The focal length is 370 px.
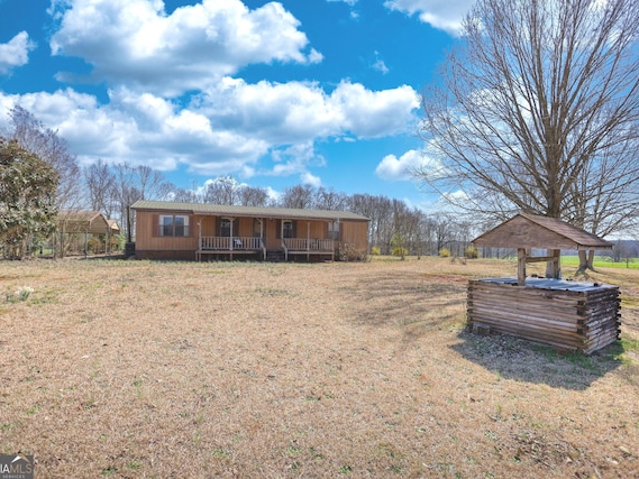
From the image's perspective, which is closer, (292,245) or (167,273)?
(167,273)

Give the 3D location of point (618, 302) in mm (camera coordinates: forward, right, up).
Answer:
(6476, 5269, -1113)

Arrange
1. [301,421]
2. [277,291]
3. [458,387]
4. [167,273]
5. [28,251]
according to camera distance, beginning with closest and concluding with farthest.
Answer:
[301,421]
[458,387]
[277,291]
[167,273]
[28,251]

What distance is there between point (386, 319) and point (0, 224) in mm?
11590

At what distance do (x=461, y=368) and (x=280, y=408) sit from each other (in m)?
2.74

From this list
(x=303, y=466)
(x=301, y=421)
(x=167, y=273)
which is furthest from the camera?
(x=167, y=273)

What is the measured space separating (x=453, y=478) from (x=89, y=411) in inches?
129

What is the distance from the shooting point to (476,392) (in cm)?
430

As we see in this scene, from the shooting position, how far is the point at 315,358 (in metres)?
5.22

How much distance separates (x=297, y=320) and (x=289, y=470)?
14.9 feet

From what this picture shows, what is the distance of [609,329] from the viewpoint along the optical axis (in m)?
6.26

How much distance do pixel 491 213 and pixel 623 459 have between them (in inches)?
359

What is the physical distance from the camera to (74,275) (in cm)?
1259

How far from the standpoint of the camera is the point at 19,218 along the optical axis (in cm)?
1149

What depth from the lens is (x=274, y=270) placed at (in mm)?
15977

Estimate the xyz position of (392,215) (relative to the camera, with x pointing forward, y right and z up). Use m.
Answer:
(40.93, 8.11, 2.60)

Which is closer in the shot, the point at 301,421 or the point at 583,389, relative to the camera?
the point at 301,421

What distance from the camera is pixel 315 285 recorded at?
466 inches

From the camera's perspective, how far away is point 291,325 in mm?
6877

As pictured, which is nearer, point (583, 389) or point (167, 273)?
point (583, 389)

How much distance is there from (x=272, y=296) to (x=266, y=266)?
8.57m

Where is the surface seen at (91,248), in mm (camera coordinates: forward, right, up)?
(26559, -16385, -660)

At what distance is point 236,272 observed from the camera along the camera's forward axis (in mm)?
14890
